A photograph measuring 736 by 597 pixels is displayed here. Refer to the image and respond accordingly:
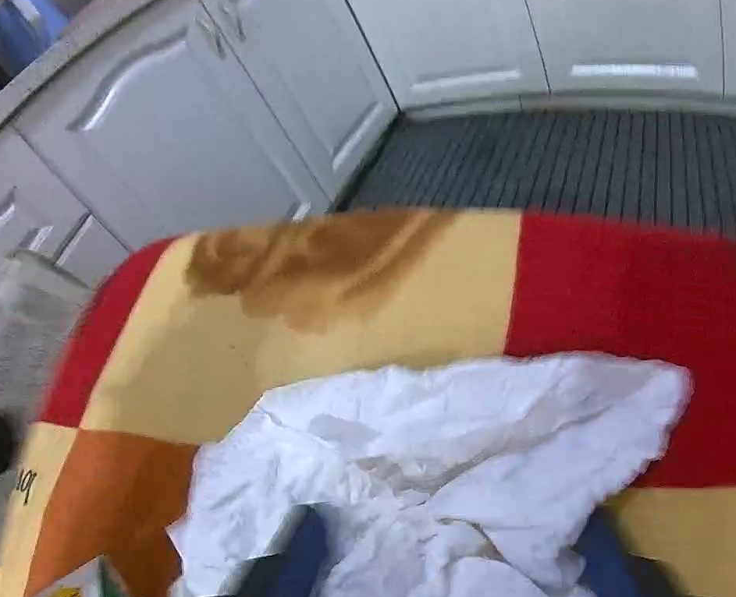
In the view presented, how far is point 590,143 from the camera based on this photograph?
101.8 centimetres

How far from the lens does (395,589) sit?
0.094 meters

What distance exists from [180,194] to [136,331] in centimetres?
59.7

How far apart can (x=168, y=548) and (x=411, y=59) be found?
133.3 cm

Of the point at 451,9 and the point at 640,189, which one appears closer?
the point at 640,189

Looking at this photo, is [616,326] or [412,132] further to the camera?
[412,132]

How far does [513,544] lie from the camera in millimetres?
93

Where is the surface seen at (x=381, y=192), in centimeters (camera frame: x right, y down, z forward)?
(2.8, -27.1, 121.4)

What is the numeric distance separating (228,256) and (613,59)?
112.2 centimetres

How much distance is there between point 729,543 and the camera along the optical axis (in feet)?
0.267

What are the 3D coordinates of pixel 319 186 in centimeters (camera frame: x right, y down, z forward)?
(-12.0, -26.9, 113.3)

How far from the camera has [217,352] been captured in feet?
0.728

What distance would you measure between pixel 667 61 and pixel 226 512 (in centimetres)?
125.0

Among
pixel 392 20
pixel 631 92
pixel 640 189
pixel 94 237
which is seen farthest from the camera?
pixel 392 20

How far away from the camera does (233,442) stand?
148 mm

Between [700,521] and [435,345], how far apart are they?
102 mm

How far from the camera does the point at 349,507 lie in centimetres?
11.4

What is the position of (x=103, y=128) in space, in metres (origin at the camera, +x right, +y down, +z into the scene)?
(-0.431, -0.291, 0.664)

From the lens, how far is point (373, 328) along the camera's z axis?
18.3 cm

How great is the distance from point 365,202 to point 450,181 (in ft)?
0.729

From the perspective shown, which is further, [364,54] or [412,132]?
[412,132]

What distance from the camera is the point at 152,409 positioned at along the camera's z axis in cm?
22.2

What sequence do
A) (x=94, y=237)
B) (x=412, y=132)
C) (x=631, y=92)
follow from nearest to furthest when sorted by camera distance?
1. (x=94, y=237)
2. (x=631, y=92)
3. (x=412, y=132)
